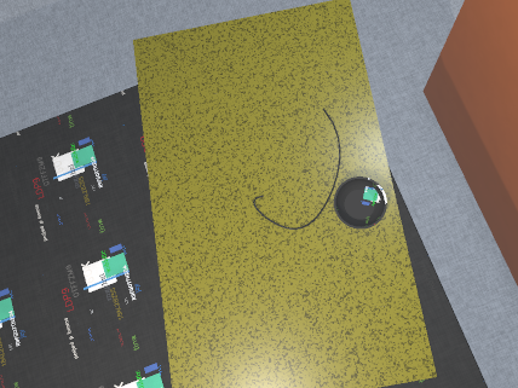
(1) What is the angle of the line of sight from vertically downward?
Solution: 12°
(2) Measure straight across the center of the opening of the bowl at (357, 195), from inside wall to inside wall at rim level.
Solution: 8.2 centimeters
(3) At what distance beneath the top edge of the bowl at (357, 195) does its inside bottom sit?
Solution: 2.1 centimeters
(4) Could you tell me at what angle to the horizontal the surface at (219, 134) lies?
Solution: 0°
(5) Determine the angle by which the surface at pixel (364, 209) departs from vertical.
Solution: 89°
